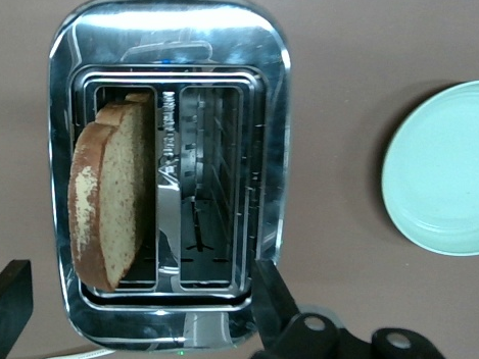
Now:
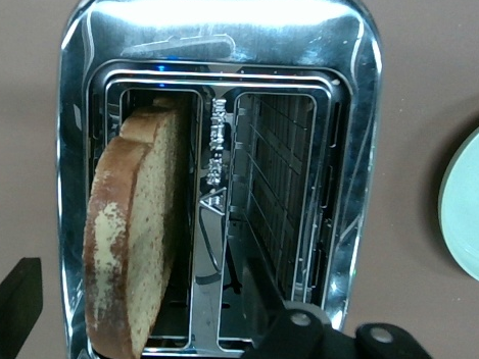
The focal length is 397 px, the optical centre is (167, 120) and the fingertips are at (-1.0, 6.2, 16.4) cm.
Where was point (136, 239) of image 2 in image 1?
[107, 194]
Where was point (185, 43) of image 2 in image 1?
[141, 50]
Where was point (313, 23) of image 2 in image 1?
[234, 33]
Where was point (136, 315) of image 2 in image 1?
[109, 253]
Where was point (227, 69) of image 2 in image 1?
[174, 70]
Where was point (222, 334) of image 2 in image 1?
[183, 278]
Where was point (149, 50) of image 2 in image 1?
[114, 57]
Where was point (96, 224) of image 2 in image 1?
[76, 182]
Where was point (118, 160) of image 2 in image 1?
[92, 137]
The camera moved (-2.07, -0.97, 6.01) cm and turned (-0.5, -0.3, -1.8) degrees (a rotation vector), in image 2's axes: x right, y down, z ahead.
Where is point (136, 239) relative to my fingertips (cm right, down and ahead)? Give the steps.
In image 1: (107, 194)
Lens distortion: small
Corrected for the turn = (107, 194) rotated by (0.5, 0.3, 1.8) degrees = (107, 188)
Disparity in y = 188 − 239 = -51 px
Pixels from centre = 188 − 120 = 68 px
Depth = (focal length × move down − pixels from centre × move ahead) / disparity = (397 × (-0.97) − 68 × 6.01) / (-51) = (-385.09 − 408.68) / (-51) = -793.77 / (-51) = 15.6 cm
Right of the camera = (x − centre x) × depth / focal length = (136 − 167) × 15.6 / 397 = -1.2 cm
Down from the camera = (y − centre y) × depth / focal length = (239 − 120) × 15.6 / 397 = 4.7 cm
Offset = (right, down, depth) − fingertips = (-1.2, 4.7, 15.6) − (-1.0, 6.2, 16.4) = (-0.2, -1.5, -0.8) cm
Between the fingers? maybe
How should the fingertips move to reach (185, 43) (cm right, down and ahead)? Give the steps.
In image 1: (141, 50)
Lens distortion: small
Corrected for the turn = (141, 50) rotated by (0.5, 0.3, 1.8) degrees = (145, 46)
Disparity in x = 145 − 185 = -40 px
Pixels from centre = 145 − 167 = -22 px
Depth = (focal length × move right − pixels from centre × move ahead) / disparity = (397 × (-2.07) − (-22) × 6.01) / (-40) = (-821.79 − (-132.22)) / (-40) = -689.57 / (-40) = 17.2 cm
Right of the camera = (x − centre x) × depth / focal length = (185 − 167) × 17.2 / 397 = 0.8 cm
Down from the camera = (y − centre y) × depth / focal length = (43 − 120) × 17.2 / 397 = -3.3 cm
Offset = (right, down, depth) − fingertips = (0.8, -3.3, 17.2) − (-1.0, 6.2, 16.4) = (1.8, -9.5, 0.8) cm
Between the fingers? no
